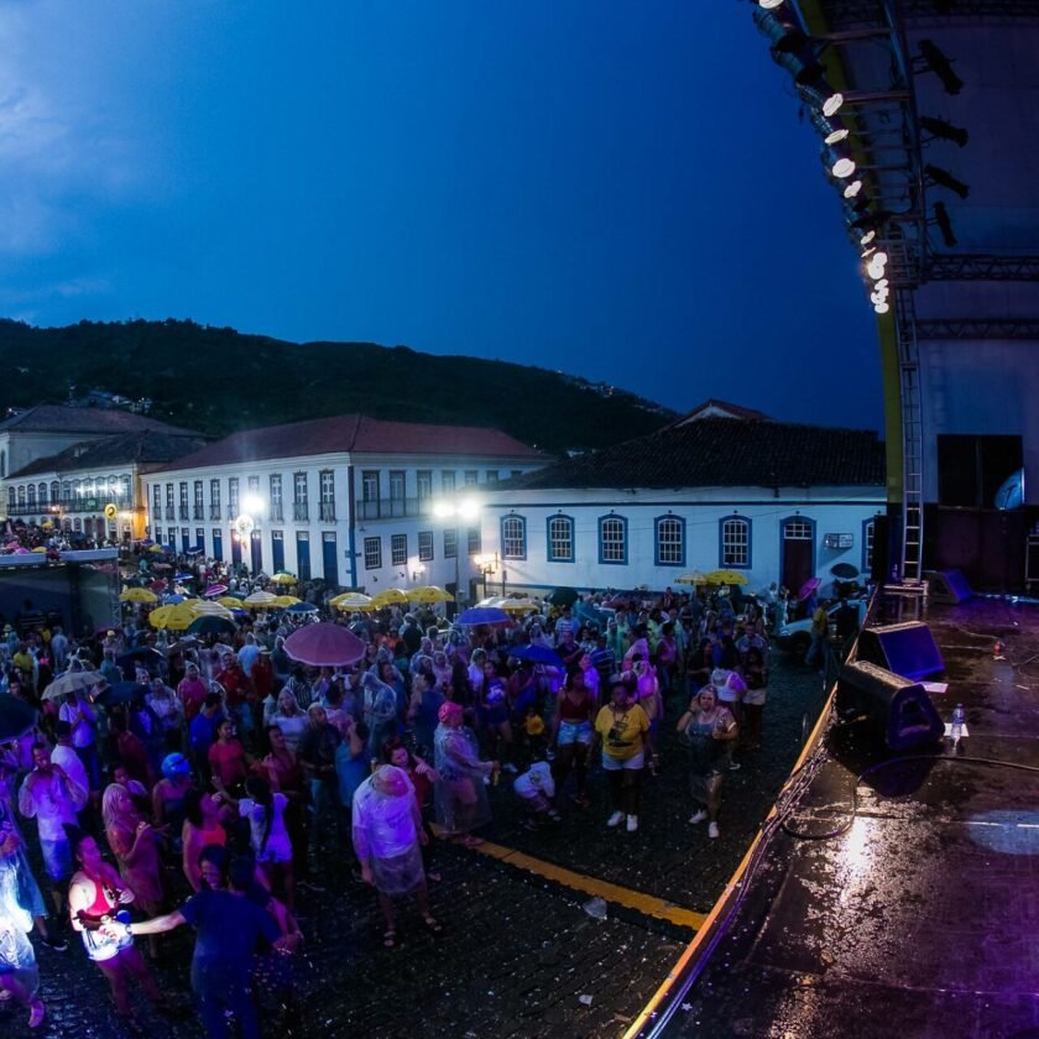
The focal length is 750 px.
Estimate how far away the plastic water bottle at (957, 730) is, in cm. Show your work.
Edge pixels: (955, 706), (960, 748)
True size ≈ 31.8 cm
Size in pixels = sqrt((960 - 955)^2 + (748 - 706)^2) = 42 px
Distance from the camera = focal length * true size / size in pixels = 750 * 31.8 / 42 = 567.9 cm
